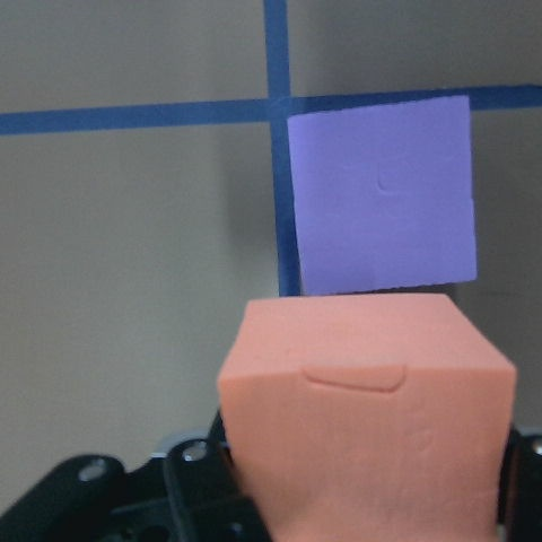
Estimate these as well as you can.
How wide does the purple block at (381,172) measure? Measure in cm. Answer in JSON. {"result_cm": 5.8}
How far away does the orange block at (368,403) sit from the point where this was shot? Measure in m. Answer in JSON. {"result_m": 0.112}
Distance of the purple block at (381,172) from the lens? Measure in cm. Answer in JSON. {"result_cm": 17.1}
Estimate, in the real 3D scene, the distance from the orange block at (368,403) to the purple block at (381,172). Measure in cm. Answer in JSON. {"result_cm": 8.5}
